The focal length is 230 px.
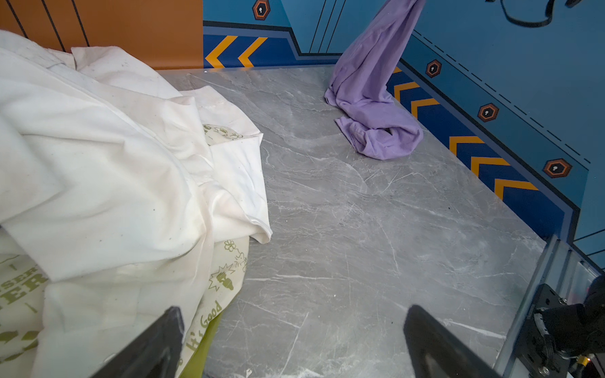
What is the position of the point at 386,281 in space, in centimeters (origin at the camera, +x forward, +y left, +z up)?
(36.1, -13.0, -13.6)

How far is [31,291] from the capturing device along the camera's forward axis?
17.8cm

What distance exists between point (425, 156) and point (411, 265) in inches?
12.92

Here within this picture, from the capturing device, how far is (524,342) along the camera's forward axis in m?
0.378

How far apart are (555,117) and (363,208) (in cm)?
52.8

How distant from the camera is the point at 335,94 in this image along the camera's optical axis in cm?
61.9

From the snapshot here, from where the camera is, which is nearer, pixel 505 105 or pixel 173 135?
pixel 173 135

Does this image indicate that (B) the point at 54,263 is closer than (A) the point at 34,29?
Yes

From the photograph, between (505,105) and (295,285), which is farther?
(505,105)

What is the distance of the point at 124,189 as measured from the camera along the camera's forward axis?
22.7 centimetres

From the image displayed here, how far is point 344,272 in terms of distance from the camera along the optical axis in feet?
1.132

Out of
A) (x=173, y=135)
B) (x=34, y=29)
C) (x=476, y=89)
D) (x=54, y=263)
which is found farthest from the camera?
(x=476, y=89)

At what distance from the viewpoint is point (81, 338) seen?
0.568 ft

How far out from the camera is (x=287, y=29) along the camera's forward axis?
59.8 cm

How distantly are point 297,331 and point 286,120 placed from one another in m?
0.379

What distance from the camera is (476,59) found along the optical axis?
628 millimetres

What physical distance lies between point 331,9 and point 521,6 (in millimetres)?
444

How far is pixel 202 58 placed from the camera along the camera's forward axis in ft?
1.725

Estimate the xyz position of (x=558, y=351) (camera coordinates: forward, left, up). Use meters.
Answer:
(0.379, -0.413, -0.246)

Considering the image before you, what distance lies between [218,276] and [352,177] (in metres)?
0.311

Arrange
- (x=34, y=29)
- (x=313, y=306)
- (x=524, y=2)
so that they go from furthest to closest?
(x=524, y=2), (x=34, y=29), (x=313, y=306)

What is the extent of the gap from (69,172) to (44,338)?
126 mm

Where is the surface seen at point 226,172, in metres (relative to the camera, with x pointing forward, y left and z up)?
(0.310, 0.105, 0.021)
